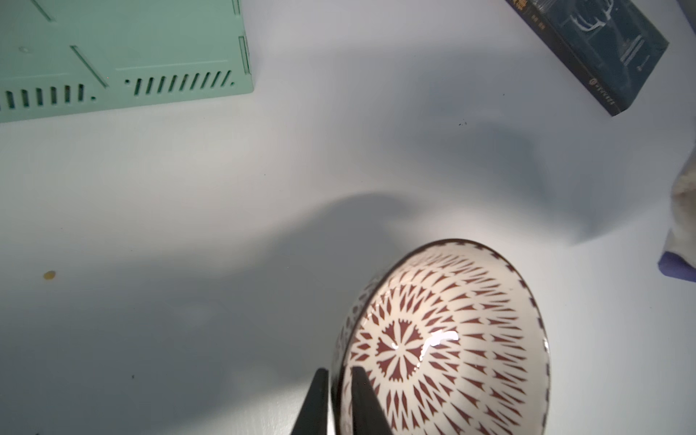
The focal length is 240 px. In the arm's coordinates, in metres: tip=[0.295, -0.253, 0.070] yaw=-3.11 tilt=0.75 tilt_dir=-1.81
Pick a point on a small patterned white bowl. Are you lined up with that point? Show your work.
Small patterned white bowl: pixel (443, 332)
Going straight down, the gripper lands at: (340, 371)
Offset right in the picture ≈ 0.069 m
Offset up in the picture ≈ 0.007 m
Picture right, in the arm's axes = (cos(yaw), sin(yaw)) = (cos(-3.11), sin(-3.11)) = (-1.000, -0.032)
Picture up, in the arm's axes = (-sin(yaw), cos(yaw)) = (0.032, -1.000)
Move = offset right * picture right + offset up * picture up = 0.069 * (-1.000, -0.032) + 0.007 * (0.032, -1.000) = (-0.069, -0.009) m
New position = tip + move = (0.295, -0.253) + (-0.069, -0.009) = (0.226, -0.262) m
Distance to move = sqrt((-0.069)^2 + (-0.009)^2) = 0.070 m
Lined up (within 0.02 m)? 0.070 >= 0.02, so no
